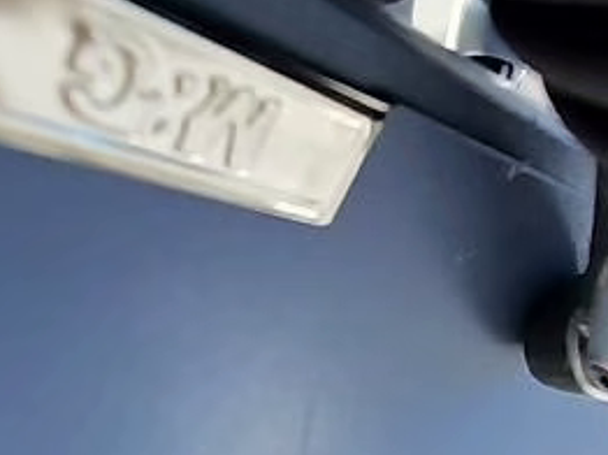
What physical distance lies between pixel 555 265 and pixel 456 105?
0.120 ft

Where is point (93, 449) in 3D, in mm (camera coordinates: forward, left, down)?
(74, 22, 23)

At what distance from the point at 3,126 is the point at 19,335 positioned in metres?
0.019

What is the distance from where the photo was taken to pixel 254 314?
0.263 feet

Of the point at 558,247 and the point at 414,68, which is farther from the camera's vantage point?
the point at 558,247

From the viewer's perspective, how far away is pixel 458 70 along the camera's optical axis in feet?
0.287

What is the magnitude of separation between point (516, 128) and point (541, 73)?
0.067 feet

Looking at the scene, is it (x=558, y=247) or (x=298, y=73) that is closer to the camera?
(x=298, y=73)

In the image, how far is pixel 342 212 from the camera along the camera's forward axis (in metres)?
0.082

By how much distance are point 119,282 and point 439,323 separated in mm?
47

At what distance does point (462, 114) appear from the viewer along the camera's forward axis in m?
0.089

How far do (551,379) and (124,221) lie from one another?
0.256 feet

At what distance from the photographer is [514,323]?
0.356ft

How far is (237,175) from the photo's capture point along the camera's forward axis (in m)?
0.073

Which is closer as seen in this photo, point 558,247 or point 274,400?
point 274,400

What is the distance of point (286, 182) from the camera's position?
77 millimetres

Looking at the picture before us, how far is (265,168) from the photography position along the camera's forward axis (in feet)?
0.246

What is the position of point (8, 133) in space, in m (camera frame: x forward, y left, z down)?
(0.059, 0.023, -0.007)

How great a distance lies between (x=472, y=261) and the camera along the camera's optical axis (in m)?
0.097

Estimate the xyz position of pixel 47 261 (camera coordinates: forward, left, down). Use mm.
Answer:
(65, 23, 3)
